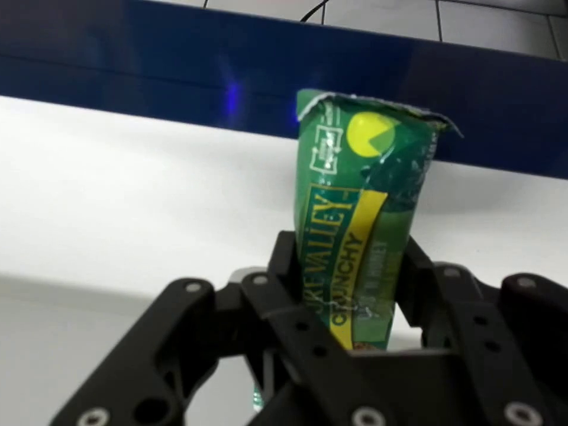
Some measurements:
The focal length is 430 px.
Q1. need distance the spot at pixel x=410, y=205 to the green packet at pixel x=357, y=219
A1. The green packet at pixel x=357, y=219 lies at a distance from the spot at pixel x=410, y=205 of about 1.7cm.

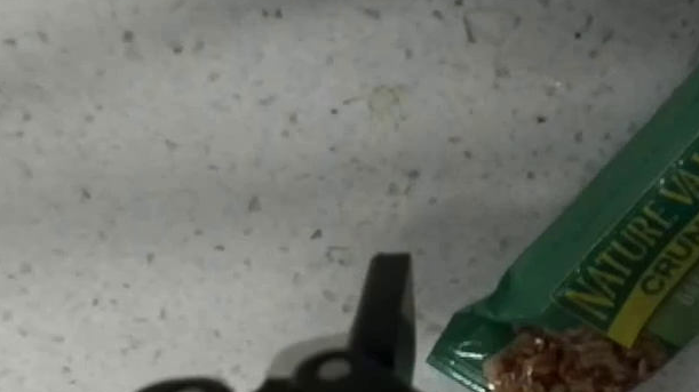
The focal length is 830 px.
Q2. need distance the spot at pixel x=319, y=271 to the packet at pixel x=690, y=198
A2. The packet at pixel x=690, y=198 lies at a distance from the spot at pixel x=319, y=271 of about 9.0cm.

